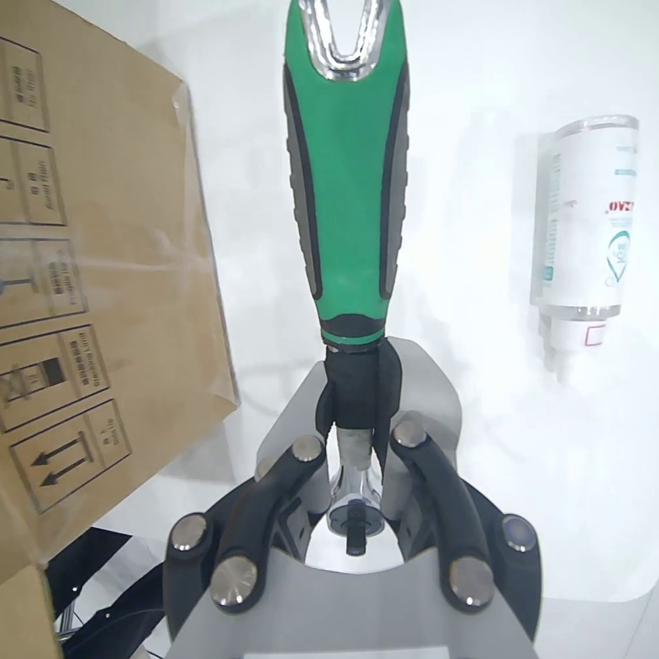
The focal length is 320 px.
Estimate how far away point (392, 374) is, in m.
0.103
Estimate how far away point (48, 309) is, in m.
0.129
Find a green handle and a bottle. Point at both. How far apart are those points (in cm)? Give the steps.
Green handle: pixel (346, 117), depth ≈ 6.2 cm
Bottle: pixel (593, 153), depth ≈ 14.3 cm
Offset in the image plane ≈ 12.1 cm
Depth offset = 14.3 − 6.2 = 8.1 cm
Straight-line distance = √(offset in the image plane² + depth offset²) = √(12.1² + 8.1²) = 14.6 cm
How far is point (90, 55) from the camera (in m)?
0.133
